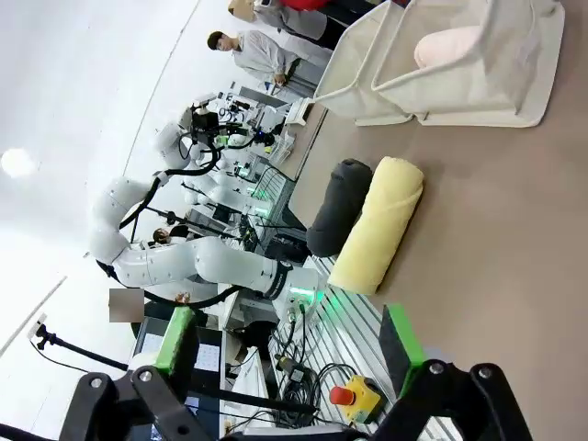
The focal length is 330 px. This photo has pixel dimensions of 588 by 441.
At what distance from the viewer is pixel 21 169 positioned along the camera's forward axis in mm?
2623

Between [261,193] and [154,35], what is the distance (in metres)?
3.15

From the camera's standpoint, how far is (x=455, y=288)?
371 millimetres

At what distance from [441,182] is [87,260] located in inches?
174.91

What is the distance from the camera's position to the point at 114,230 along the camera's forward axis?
83.8cm

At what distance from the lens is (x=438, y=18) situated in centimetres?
50.1

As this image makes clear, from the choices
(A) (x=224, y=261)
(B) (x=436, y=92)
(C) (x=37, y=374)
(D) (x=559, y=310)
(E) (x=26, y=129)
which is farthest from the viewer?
(E) (x=26, y=129)

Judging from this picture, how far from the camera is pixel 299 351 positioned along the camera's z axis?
1.00 meters

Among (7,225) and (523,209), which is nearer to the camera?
(523,209)

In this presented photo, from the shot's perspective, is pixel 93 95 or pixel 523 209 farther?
pixel 93 95

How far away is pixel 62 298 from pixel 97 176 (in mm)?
1866

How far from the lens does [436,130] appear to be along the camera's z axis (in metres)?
0.51

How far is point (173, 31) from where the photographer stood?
12.851 ft

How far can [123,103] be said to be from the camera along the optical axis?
12.892 feet

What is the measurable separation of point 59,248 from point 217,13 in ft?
12.92

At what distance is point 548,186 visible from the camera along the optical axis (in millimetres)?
283

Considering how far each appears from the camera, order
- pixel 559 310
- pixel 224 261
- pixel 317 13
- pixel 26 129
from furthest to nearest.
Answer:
pixel 26 129, pixel 317 13, pixel 224 261, pixel 559 310

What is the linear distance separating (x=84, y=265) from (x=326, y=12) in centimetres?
407.6

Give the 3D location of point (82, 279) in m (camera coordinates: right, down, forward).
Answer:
(-2.502, 0.612, 3.341)

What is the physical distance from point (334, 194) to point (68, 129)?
4.65 meters

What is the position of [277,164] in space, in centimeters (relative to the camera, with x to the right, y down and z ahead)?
(-13.4, -50.0, 261.8)

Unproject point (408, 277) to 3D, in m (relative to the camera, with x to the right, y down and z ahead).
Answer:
(0.166, 0.073, 0.464)

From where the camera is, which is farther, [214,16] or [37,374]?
[214,16]
